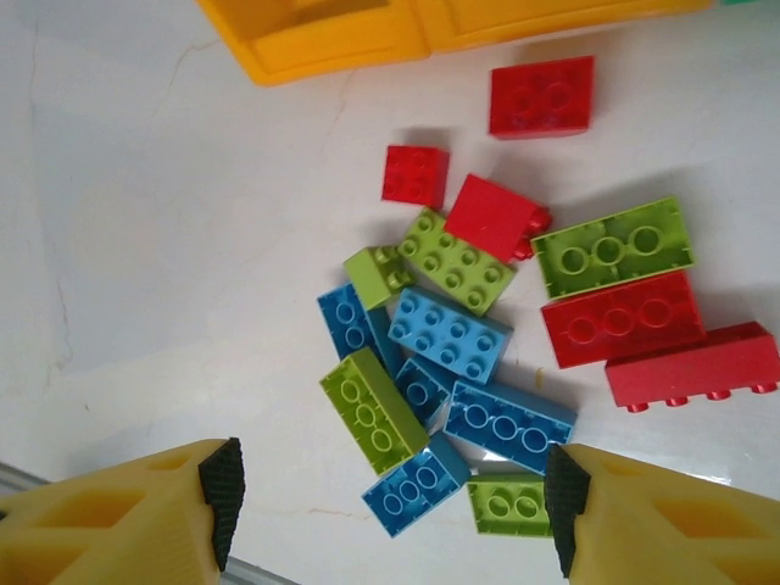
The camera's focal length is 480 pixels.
What is the fingertip distance to the green lego at (640, 243)? In m, please. Return JSON. Answer: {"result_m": 0.175}
Is the red lego at (540, 100) sitting left or right of the fingertips? Return JSON. Answer: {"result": "right"}
alignment move for the blue lego at (436, 472)? In m, please. Return JSON. Use signs: + is right and down. Answer: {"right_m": 0.026, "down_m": 0.145}
If the gripper moves 0.074 meters in the direction it points, is it still short of the blue lego at (436, 472), or not? Return JSON. Answer: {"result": true}
How far in front of the tool tip does the red lego at (540, 100) sit along the gripper's pointing direction, ignoring sideways offset? In m, please. Return JSON. Answer: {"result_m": 0.174}
